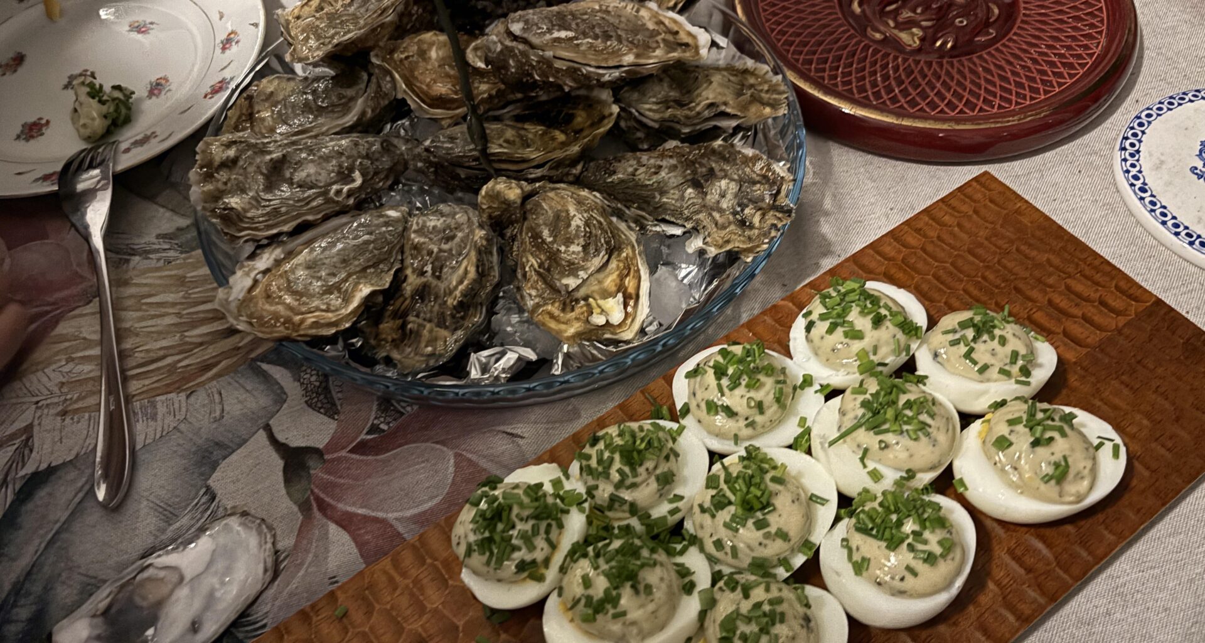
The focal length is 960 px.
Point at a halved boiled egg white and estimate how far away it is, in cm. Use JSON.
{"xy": [1027, 505], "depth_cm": 30.8}
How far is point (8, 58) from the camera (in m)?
0.451
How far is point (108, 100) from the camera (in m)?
0.424
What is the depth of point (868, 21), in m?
0.452
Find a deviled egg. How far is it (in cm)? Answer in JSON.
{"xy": [1038, 462], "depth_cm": 30.8}
